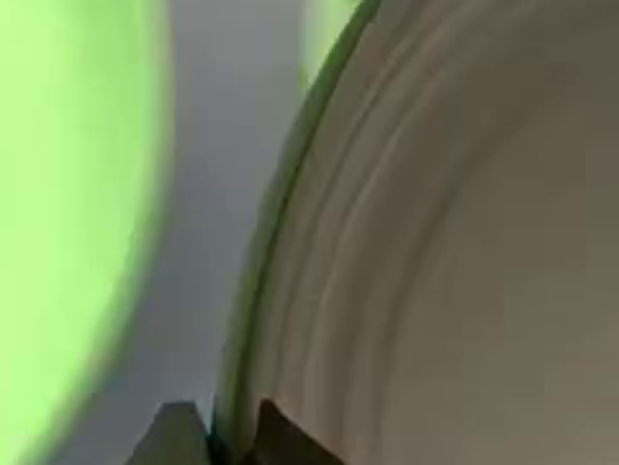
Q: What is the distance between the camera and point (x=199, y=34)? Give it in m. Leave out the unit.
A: 0.243
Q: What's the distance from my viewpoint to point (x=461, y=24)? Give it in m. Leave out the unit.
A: 0.128
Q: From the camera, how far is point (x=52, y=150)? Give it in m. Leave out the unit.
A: 0.193
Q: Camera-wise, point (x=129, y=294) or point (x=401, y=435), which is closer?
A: point (x=401, y=435)
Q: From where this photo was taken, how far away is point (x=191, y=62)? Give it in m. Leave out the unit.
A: 0.241
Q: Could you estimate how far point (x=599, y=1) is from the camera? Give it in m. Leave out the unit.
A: 0.144
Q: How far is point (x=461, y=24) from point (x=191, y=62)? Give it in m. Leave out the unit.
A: 0.127
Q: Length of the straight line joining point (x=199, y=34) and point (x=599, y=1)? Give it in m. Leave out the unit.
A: 0.126
